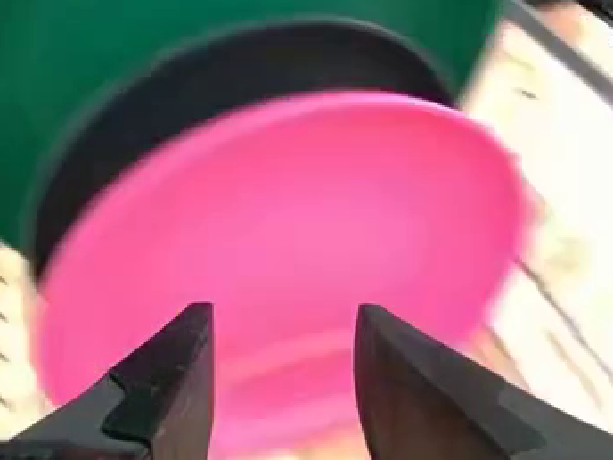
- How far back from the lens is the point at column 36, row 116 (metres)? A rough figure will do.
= 0.21
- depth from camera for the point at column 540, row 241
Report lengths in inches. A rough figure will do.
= 16
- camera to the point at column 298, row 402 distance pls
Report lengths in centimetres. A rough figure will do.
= 28
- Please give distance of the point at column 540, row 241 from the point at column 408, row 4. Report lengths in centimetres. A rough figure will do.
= 20
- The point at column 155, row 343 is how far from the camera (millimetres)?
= 84
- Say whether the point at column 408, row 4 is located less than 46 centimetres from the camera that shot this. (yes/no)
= yes
